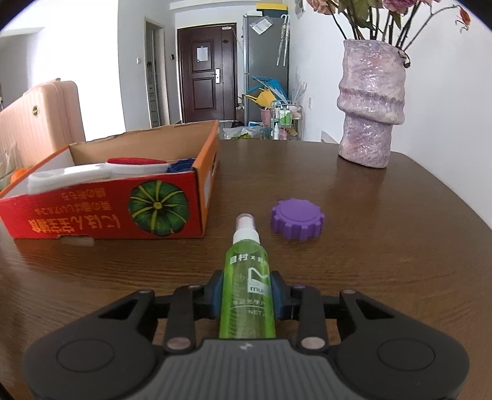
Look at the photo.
The physical width of the purple gear-shaped lid comes out to 5.3 centimeters.
Comparing the box with the bottle near (246, 313), the nearer to the camera is the bottle.
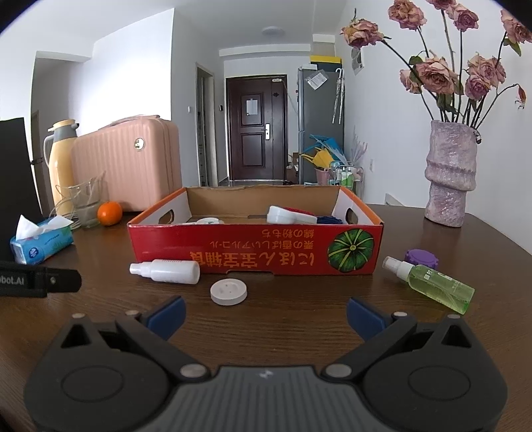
The physical width of the white round lid near (226, 291) comes out to 4.1 centimeters.
Comparing the white round lid near (226, 291) with the purple cap, the nearer to the camera is the white round lid.
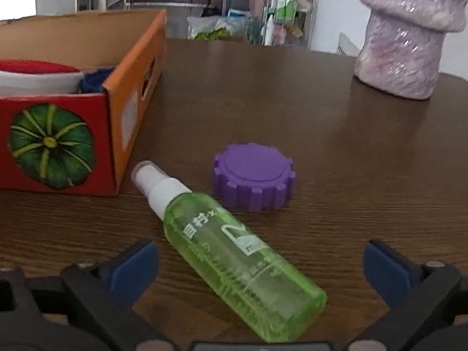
Comparing the green spray bottle with the purple gear-shaped lid, the nearer to the camera is the green spray bottle.
